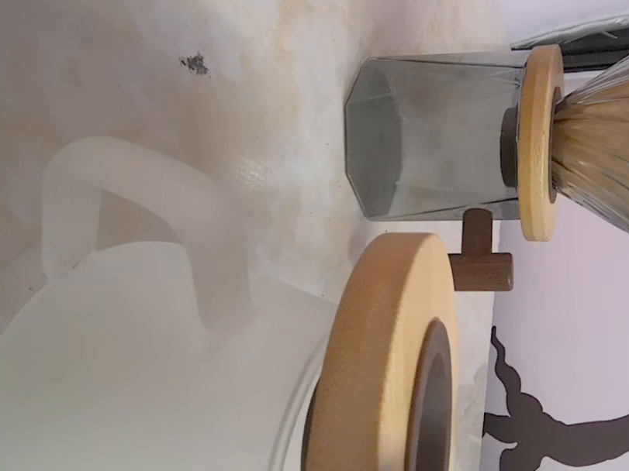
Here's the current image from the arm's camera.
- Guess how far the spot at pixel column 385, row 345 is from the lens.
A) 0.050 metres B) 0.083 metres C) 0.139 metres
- B
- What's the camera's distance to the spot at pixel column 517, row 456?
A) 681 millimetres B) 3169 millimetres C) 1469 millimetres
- A
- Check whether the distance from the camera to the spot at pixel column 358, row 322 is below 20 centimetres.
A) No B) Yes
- B
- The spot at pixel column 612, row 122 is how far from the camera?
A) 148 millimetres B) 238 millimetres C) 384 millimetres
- B
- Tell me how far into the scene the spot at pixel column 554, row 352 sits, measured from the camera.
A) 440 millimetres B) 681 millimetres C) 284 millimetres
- B
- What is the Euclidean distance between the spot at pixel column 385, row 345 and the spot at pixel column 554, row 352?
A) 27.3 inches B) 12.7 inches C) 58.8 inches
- A
